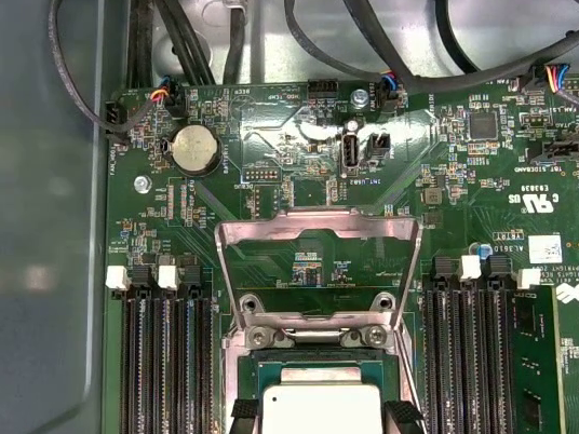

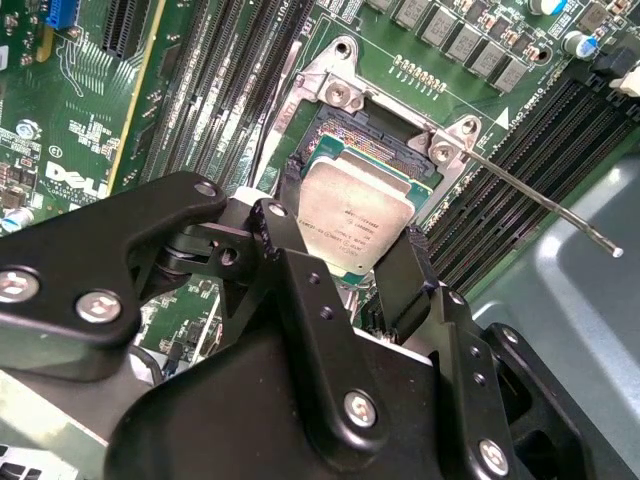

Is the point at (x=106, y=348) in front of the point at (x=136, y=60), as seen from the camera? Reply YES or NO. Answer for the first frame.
YES.
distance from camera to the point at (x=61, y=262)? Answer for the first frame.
The point at (x=61, y=262) sits about 0.155 m away.
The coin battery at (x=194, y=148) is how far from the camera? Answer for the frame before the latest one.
Close to 0.182 m.
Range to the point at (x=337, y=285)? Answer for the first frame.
Depth: 0.176 m.
